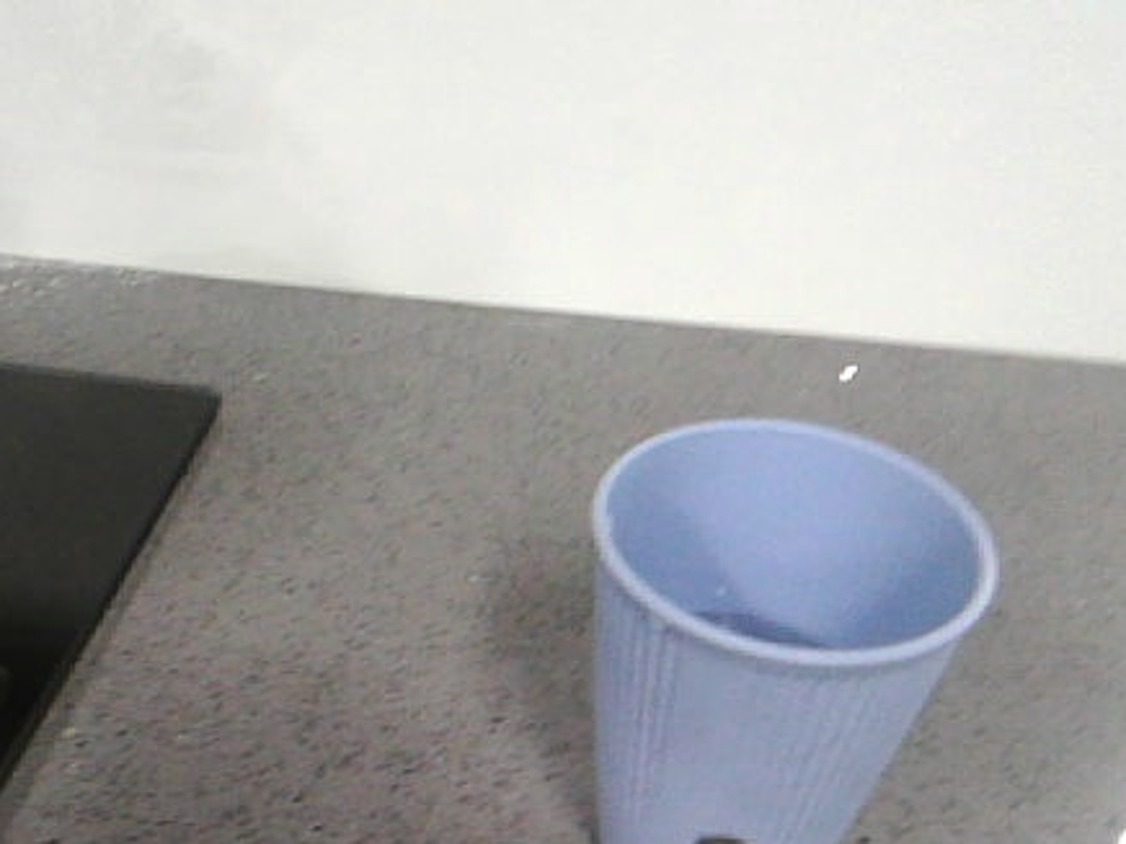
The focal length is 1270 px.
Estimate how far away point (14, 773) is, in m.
0.355
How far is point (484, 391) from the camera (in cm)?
51.0
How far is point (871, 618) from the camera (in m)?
0.285
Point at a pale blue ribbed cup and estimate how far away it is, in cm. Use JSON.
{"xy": [794, 582], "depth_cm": 29.8}
